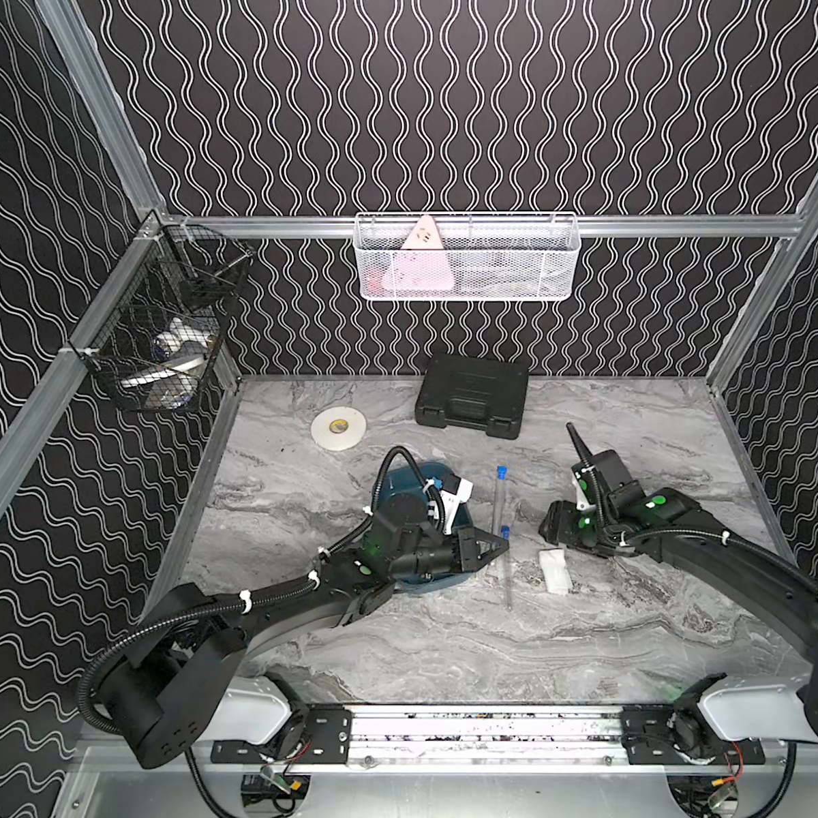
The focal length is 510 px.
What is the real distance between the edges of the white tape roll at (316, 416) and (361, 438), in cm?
11.8
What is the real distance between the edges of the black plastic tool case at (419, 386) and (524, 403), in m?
0.24
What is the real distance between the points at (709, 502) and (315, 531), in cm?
78.2
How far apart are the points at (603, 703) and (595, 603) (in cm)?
15.8
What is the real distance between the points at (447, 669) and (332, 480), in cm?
43.6
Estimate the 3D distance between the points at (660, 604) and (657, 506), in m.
0.37
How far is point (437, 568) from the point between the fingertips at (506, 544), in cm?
12.8
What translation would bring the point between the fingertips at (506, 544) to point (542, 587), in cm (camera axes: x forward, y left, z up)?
11.9, -7.8, -10.1
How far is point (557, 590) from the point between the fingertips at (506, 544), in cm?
19.1
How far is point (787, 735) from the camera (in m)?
0.54
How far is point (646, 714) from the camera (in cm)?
77.6
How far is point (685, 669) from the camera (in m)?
0.83
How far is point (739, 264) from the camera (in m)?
1.04
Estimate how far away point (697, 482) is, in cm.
105.4
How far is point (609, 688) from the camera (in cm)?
80.4
